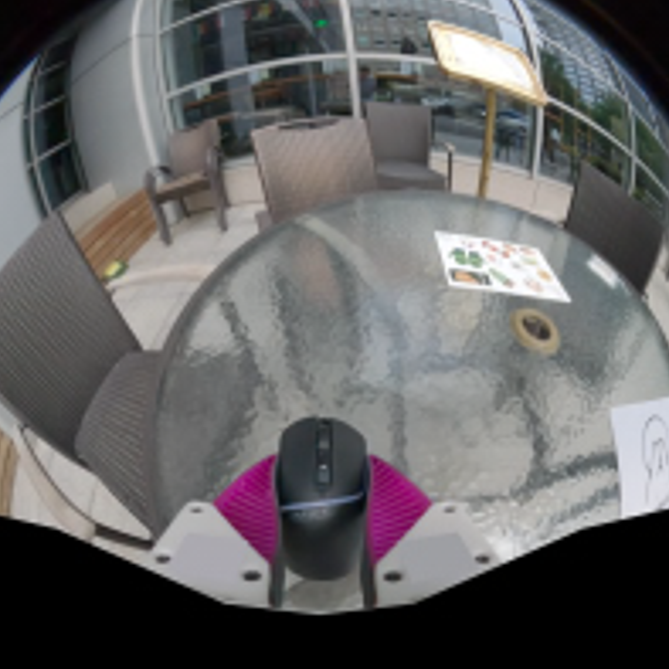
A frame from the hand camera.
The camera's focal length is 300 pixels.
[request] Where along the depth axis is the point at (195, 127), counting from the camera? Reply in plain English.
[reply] 2019 millimetres.
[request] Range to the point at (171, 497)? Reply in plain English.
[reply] About 207 millimetres from the camera.
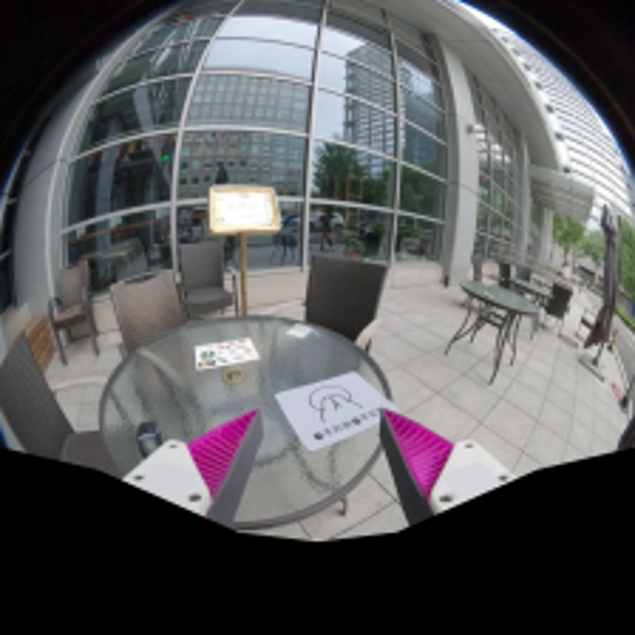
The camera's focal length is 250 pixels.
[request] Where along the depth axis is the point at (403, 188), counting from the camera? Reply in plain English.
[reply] 3861 millimetres.
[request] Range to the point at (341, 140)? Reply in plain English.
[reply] About 3015 millimetres from the camera.
